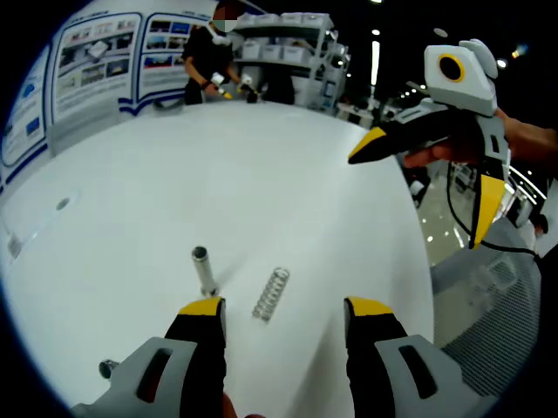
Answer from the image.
Query: How far into the scene is the spot at pixel [131, 200], counting from the camera?
Result: Approximately 20.9 centimeters.
Query: camera to the metal pin near [205, 271] distance pls
Result: Approximately 11.8 centimeters.
Query: Tell me the distance from the viewpoint to the spring near [271, 293].
Result: Approximately 14.8 centimeters.
Query: Measure how far the spring near [271, 293] and the spot at pixel [280, 216] are from each other.
Result: Approximately 11.7 centimeters.
Query: From where this photo was taken, how far away is the spot at pixel [236, 201]?
Result: Approximately 25.2 centimeters.
Query: Depth of the spot at pixel [280, 216] minus depth of the spot at pixel [354, 291]?
Result: Approximately 7.3 centimeters.
Query: How far do you reckon the metal pin near [205, 271] is from the spot at pixel [273, 166]?
Result: Approximately 27.5 centimeters.
Query: How far is the spot at pixel [273, 166] from where the picture was taken?
Result: Approximately 35.7 centimeters.
